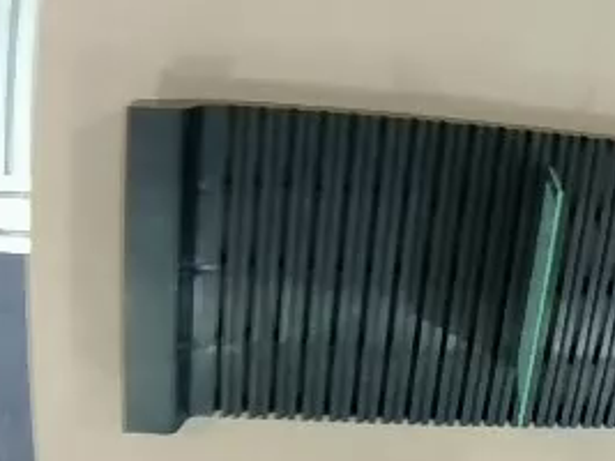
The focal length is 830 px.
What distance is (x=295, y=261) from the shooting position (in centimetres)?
44.5

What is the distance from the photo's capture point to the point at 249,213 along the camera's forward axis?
0.435 metres

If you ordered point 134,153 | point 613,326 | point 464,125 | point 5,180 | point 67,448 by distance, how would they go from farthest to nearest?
point 5,180
point 67,448
point 613,326
point 464,125
point 134,153

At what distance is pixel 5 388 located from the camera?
143.0 centimetres

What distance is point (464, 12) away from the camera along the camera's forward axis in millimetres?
432

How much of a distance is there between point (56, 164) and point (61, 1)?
9.0cm

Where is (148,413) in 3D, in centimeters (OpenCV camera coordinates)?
(-8.7, 9.8, 43.6)

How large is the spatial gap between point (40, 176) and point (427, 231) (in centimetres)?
21.8

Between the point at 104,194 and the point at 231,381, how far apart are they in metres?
0.127

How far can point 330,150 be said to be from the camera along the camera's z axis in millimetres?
429

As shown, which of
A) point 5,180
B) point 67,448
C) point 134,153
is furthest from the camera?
point 5,180

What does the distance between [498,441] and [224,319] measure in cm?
19.2

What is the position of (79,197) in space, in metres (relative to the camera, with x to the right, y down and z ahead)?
(-0.128, -0.019, 0.453)

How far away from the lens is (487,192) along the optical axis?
17.28 inches

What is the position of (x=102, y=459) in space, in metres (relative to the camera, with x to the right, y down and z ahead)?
(-0.131, 0.142, 0.496)

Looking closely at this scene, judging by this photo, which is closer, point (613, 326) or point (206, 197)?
point (206, 197)

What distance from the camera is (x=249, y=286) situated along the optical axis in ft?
1.470

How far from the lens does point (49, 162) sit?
447 millimetres

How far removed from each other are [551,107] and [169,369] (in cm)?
25.5

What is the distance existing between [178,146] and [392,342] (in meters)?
0.162

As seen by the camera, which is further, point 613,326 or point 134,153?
point 613,326

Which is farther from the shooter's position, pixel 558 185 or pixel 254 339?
pixel 254 339

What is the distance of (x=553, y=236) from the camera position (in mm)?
406
